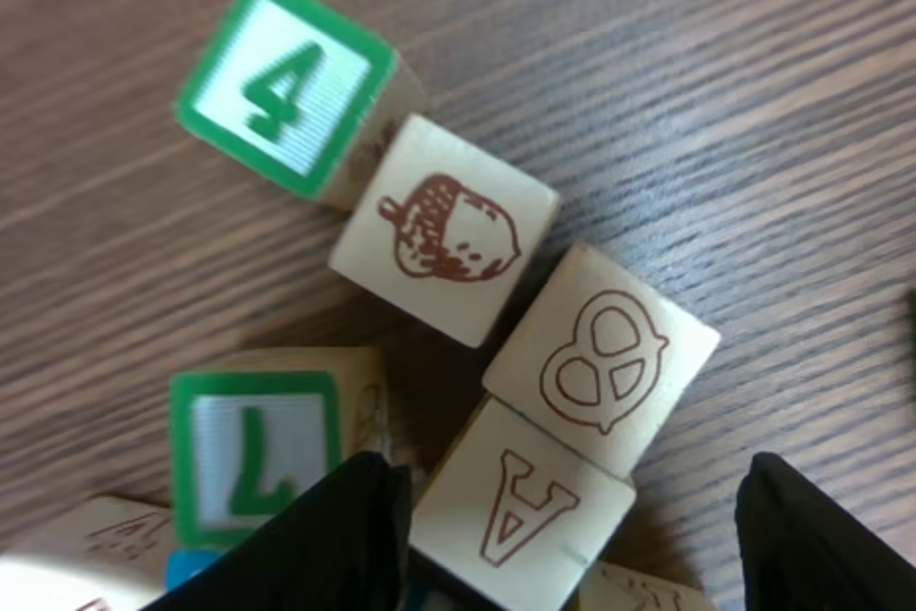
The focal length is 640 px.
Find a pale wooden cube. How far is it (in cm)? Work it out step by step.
Pixel: (519, 513)
Endpoints: (442, 466), (590, 563)
Span in pixels = sqrt((590 - 442)**2 + (563 - 466)**2) = 177 px
Real span ~ 3.0 cm
Distance = focal length * real span / span in pixels = 640 * 3.0 / 177 = 10.8 cm
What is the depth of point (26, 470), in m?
0.139
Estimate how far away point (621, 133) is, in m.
0.137
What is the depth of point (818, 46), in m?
0.137
